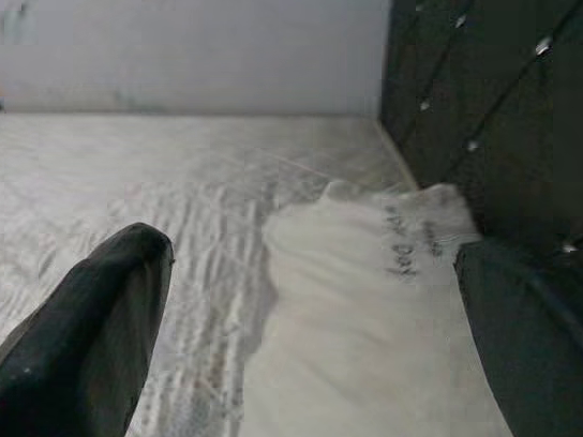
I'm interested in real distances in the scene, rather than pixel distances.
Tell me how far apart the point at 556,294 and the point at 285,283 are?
0.438 m

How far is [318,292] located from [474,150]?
0.426 meters

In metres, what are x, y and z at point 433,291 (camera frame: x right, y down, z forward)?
(0.142, 0.074, 0.441)

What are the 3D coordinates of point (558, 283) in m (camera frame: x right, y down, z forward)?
(0.045, 0.011, 0.075)

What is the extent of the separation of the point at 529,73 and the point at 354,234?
312mm

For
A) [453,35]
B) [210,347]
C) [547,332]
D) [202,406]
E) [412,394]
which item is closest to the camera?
[547,332]

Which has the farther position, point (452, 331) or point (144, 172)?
point (144, 172)

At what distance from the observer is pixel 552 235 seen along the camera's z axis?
1.712 feet

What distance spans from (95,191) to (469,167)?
770 mm

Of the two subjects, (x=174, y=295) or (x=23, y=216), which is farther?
(x=23, y=216)

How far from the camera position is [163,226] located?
2.776 feet

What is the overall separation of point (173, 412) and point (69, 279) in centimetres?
49.2

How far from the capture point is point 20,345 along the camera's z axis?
2.24 inches

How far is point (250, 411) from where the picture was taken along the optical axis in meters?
0.391

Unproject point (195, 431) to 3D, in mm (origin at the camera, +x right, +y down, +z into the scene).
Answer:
(-108, 240, 484)

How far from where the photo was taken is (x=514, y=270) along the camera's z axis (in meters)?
0.082

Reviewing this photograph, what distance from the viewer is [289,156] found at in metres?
1.149

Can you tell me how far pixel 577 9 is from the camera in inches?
19.49

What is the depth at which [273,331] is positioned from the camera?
1.467ft

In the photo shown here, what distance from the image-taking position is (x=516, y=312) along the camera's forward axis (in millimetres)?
80

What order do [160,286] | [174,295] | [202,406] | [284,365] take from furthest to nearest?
[174,295], [202,406], [284,365], [160,286]

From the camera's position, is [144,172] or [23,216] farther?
[144,172]

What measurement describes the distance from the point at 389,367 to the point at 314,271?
14.8 centimetres
